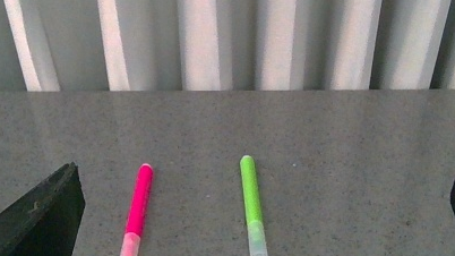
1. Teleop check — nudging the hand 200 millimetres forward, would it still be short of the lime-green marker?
yes
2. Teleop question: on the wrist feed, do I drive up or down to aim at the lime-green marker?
Down, toward the lime-green marker.
